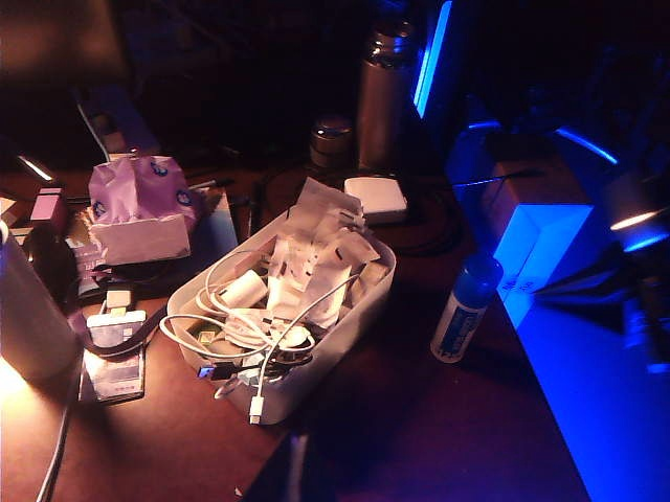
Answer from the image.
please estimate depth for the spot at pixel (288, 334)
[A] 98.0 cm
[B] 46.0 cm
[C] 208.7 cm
B

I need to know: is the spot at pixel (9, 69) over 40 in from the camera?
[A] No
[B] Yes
A

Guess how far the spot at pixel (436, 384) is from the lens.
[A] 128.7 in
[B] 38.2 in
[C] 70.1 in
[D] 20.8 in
D

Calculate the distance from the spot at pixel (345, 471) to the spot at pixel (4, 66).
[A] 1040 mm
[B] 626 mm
B

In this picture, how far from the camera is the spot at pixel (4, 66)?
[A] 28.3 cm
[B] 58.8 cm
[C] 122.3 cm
B

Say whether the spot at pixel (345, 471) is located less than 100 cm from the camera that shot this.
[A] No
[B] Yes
B

